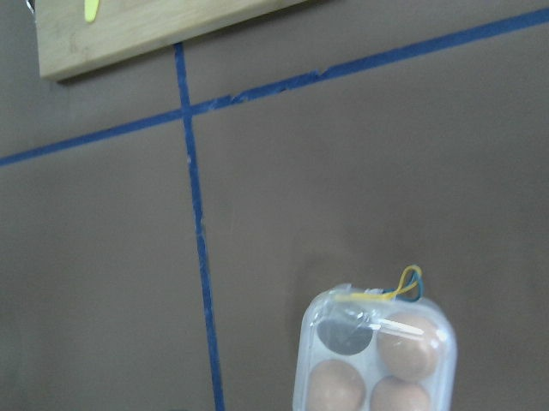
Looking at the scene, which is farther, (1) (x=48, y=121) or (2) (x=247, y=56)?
(1) (x=48, y=121)

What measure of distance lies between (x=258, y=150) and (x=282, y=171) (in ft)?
0.10

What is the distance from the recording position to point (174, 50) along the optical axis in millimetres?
373

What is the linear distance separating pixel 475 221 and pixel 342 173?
104 millimetres

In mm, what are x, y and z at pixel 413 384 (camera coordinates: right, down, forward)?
(89, 117, 257)

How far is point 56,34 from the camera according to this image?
15.84 inches

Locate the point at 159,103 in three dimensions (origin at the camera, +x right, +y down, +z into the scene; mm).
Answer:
(-111, -97, 379)

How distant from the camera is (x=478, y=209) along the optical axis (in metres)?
0.29

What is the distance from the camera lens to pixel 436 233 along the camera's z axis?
29.9 centimetres

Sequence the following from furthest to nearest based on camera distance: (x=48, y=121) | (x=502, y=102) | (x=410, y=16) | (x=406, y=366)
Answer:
(x=48, y=121) → (x=410, y=16) → (x=502, y=102) → (x=406, y=366)

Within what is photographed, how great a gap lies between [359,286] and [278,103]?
0.17 meters

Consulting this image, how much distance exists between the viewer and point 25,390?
448 millimetres

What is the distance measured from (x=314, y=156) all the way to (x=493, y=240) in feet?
0.49

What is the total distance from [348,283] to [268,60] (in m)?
0.20

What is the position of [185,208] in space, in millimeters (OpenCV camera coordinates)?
(-84, 4, 372)

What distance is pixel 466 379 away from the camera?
291mm

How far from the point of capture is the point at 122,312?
0.40m

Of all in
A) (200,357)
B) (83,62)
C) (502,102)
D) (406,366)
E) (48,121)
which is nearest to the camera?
(406,366)

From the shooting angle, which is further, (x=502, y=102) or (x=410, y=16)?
(x=410, y=16)

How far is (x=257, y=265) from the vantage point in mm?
349

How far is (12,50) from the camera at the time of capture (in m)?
0.45

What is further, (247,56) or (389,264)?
(247,56)

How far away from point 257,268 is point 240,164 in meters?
0.09
